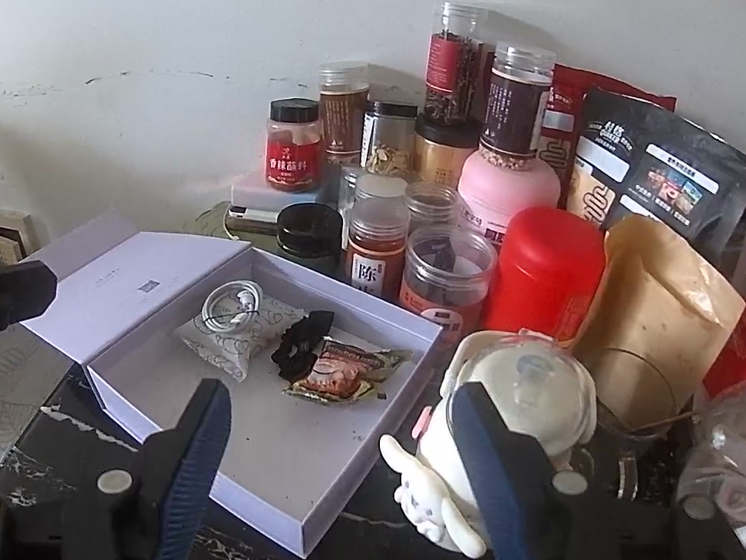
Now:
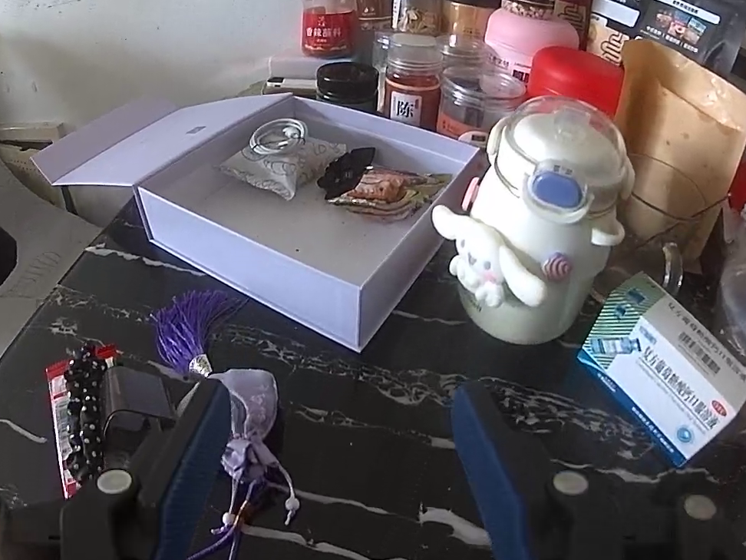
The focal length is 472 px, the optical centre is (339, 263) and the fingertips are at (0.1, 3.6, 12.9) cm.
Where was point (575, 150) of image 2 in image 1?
[532, 417]
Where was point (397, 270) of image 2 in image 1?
[343, 486]
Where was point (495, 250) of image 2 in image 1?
[438, 502]
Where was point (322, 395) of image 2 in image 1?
out of view
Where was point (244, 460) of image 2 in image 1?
out of view
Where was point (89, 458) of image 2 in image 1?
out of view
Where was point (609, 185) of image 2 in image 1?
[564, 449]
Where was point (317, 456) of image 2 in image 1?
out of view
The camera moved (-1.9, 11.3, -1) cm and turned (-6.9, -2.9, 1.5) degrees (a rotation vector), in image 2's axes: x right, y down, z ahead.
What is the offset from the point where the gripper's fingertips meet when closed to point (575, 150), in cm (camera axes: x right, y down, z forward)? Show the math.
Match in image 1: (532, 417)
Lens distortion: too large to triangulate
Depth ~ 23.0 cm
Right of the camera ~ 12.9 cm
Down from the camera ~ -6.2 cm
Offset = (right, down, depth) - fingertips = (12.9, -6.2, 23.0) - (0.1, 3.6, 12.9) = (12.8, -9.8, 10.1) cm
Between the fingers? no
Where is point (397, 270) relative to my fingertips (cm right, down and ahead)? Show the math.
Match in image 1: (343, 486)
Lens distortion: too large to triangulate
Depth ~ 33.1 cm
Right of the camera = (x - centre x) * depth / focal length = (397 - 339) * 33.1 / 472 = 4.1 cm
Down from the camera = (y - centre y) * depth / focal length = (270 - 263) * 33.1 / 472 = 0.5 cm
Offset = (right, down, depth) - fingertips = (4.1, 0.5, 33.1) - (0.1, 3.6, 12.9) = (4.0, -3.1, 20.2) cm
Between the fingers? no
